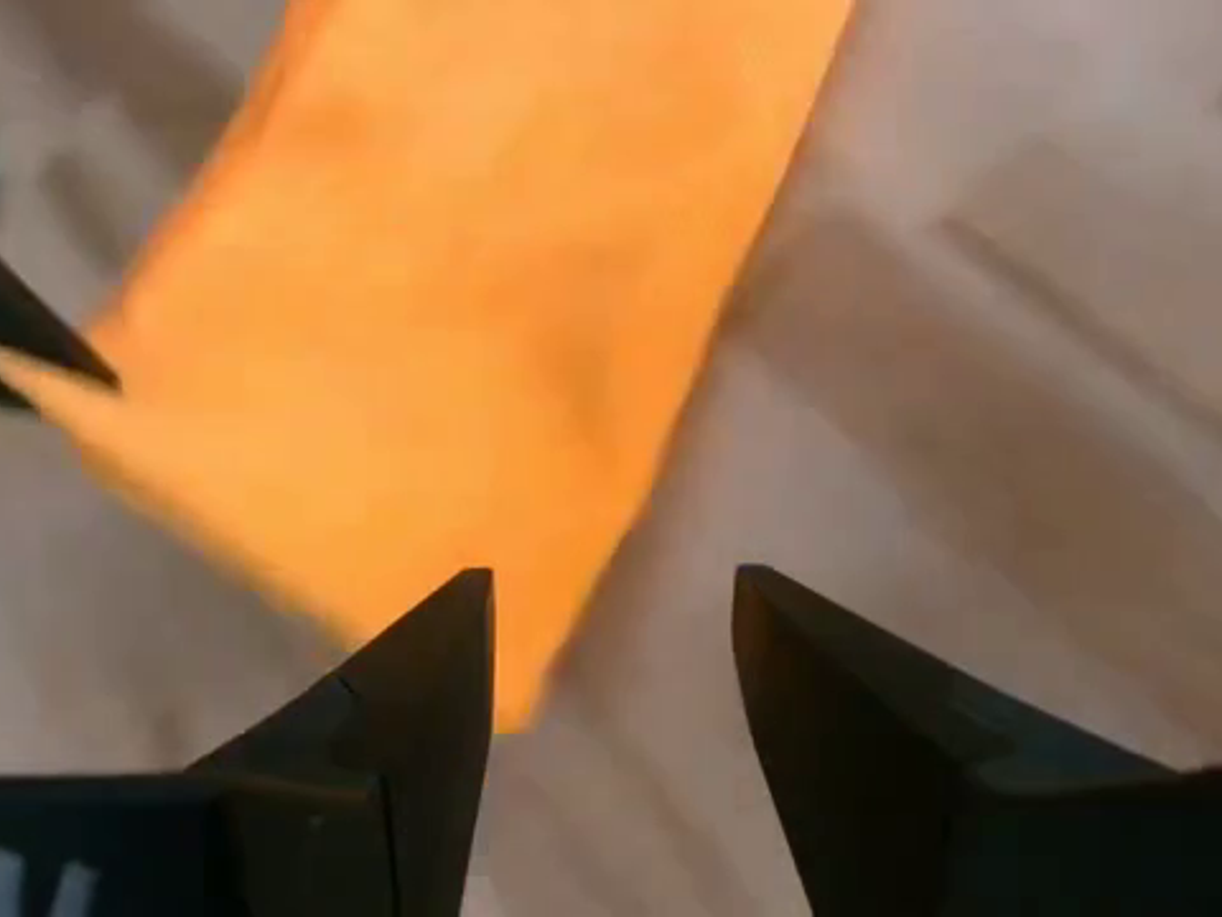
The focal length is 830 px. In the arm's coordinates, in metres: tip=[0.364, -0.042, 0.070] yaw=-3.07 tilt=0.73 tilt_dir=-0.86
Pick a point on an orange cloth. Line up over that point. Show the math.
Orange cloth: at (403, 334)
Where the gripper would land: (763, 614)
Gap right in the image ~ -0.088 m
Gap up in the image ~ 0.073 m
Image right, in the arm's axes = (cos(yaw), sin(yaw)) = (cos(-3.07), sin(-3.07)) = (-0.997, -0.072)
Image up, in the arm's axes = (-sin(yaw), cos(yaw)) = (0.072, -0.997)
Move = gap right * image right + gap up * image up = -0.088 * (-0.997, -0.072) + 0.073 * (0.072, -0.997) = (0.093, -0.066) m
Goal = tip + move = (0.364, -0.042) + (0.093, -0.066) = (0.457, -0.108) m
Length of the move = sqrt(0.093**2 + (-0.066)**2) = 0.114 m
Already lined up (within 0.02 m)? 0.114 >= 0.02, so no
